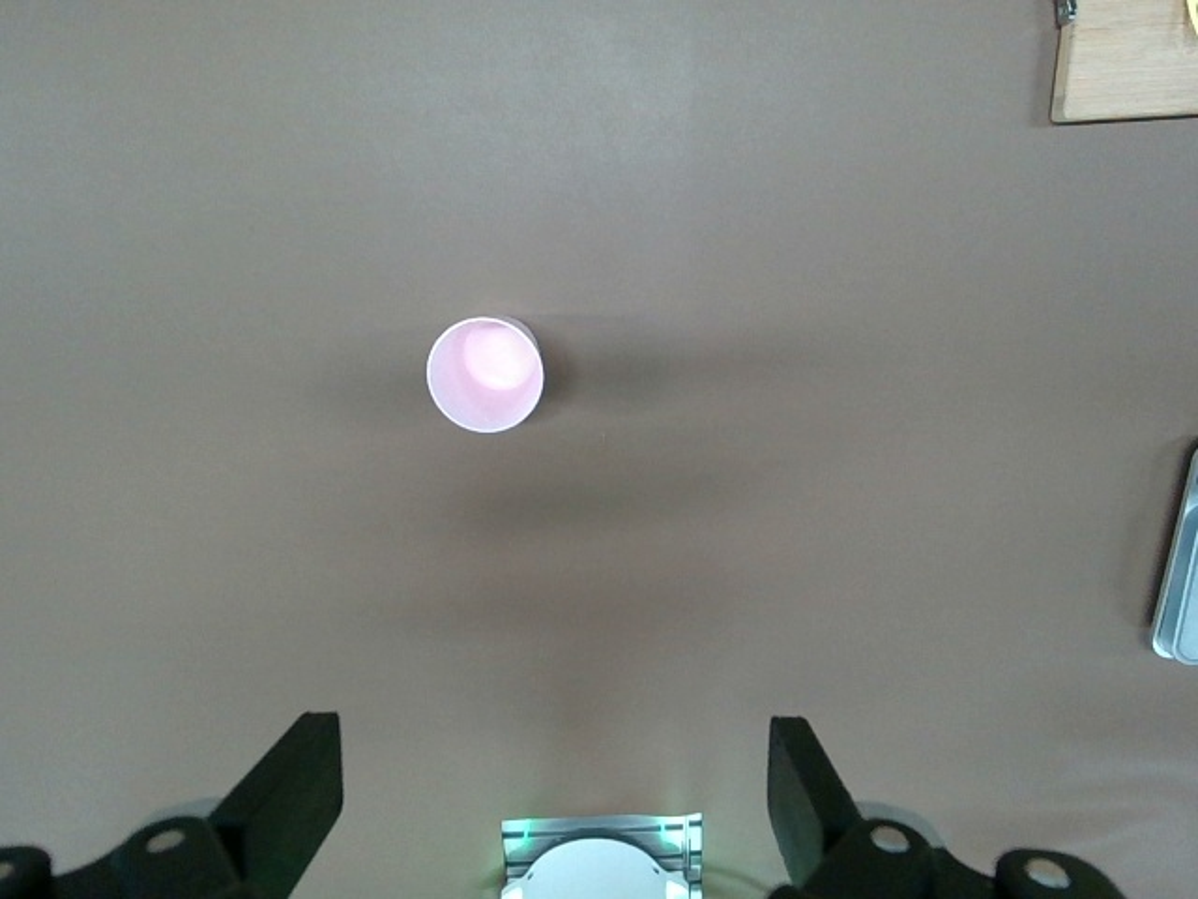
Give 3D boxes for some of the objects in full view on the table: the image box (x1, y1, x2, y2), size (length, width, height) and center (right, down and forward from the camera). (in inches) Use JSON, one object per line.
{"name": "white cup", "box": [427, 317, 545, 433], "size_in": [2.9, 2.6, 2.5], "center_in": [-3.1, -2.2, 20.6]}

